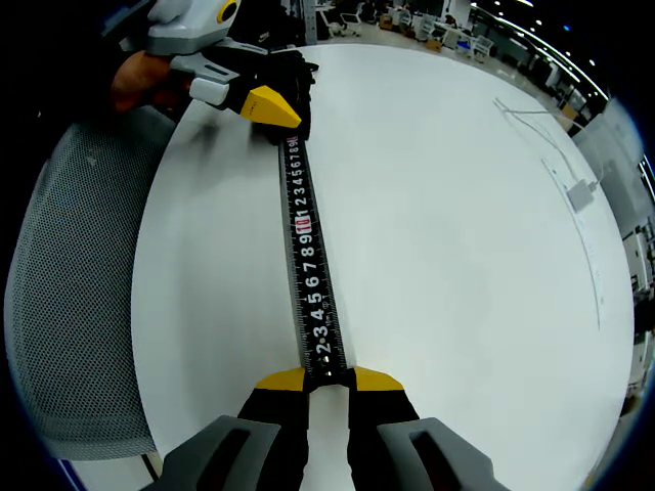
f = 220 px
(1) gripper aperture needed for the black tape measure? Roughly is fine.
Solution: 22 millimetres, roughly.
